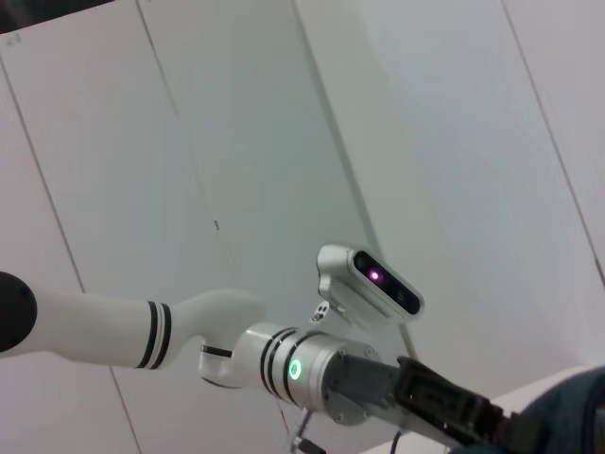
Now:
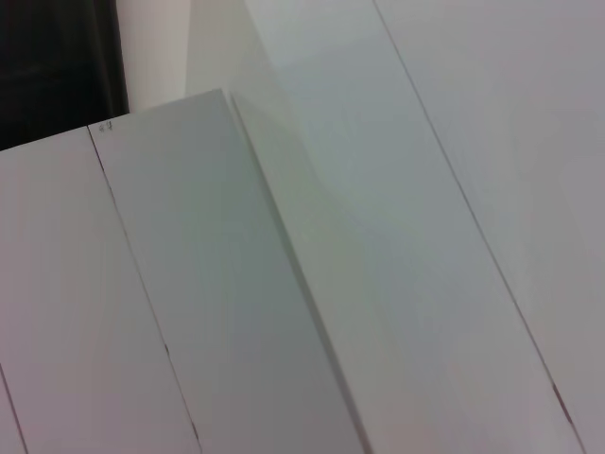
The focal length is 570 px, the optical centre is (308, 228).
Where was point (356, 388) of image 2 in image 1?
[396, 263]
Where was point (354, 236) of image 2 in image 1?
[409, 114]
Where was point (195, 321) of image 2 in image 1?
[243, 195]
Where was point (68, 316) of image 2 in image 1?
[125, 183]
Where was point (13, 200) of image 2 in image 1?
[69, 67]
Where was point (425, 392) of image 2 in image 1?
[466, 265]
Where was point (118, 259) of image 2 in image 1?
[171, 131]
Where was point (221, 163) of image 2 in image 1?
[273, 37]
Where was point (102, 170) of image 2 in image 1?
[154, 40]
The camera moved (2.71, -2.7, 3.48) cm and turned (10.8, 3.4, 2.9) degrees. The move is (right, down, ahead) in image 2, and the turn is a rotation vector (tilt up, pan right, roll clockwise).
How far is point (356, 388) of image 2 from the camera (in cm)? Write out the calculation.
Same point in image 1: (396, 263)
Lens distortion: small
Without the rotation = (396, 263) rotated by (-10.8, -3.4, -2.9) degrees = (368, 369)
Disparity in y = 369 − 388 = -19 px
Pixels from centre = 369 − 228 = 141 px
Depth = (focal length × move down − pixels from centre × move ahead) / disparity = (570 × (-2.7) − 141 × 3.48) / (-19) = (-1539 − 490.68) / (-19) = -2029.68 / (-19) = 106.8 cm
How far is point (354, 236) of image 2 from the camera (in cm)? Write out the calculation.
Same point in image 1: (409, 114)
Lens distortion: small
Without the rotation = (409, 114) rotated by (-10.8, -3.4, -2.9) degrees = (370, 219)
Disparity in y = 219 − 236 = -17 px
Pixels from centre = 219 − 228 = -9 px
Depth = (focal length × move down − pixels from centre × move ahead) / disparity = (570 × (-2.7) − (-9) × 3.48) / (-17) = (-1539 − (-31.32)) / (-17) = -1507.68 / (-17) = 88.7 cm
